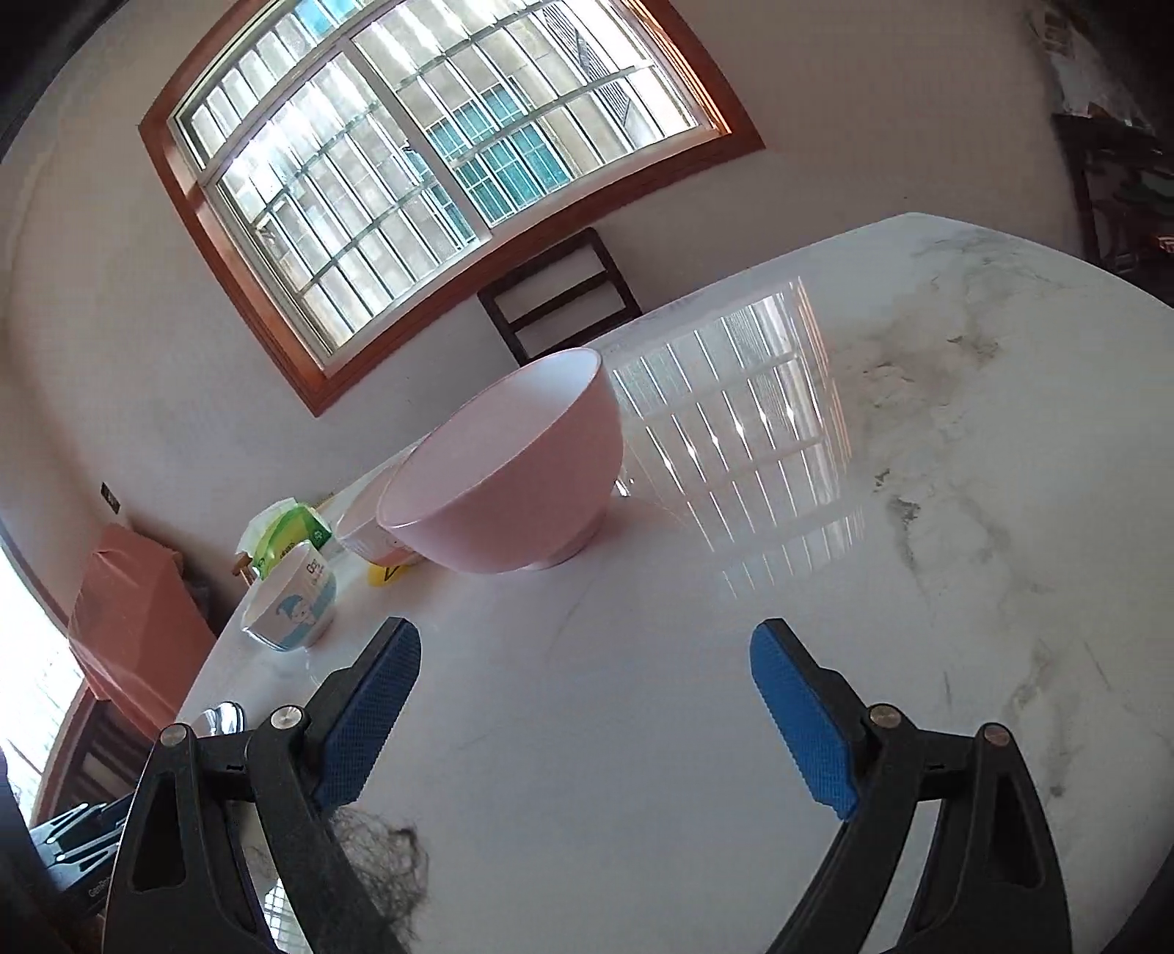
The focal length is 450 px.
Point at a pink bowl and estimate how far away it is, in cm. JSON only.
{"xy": [514, 478], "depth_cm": 17.6}
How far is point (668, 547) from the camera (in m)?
0.216
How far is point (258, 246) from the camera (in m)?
1.092
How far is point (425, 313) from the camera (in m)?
1.094
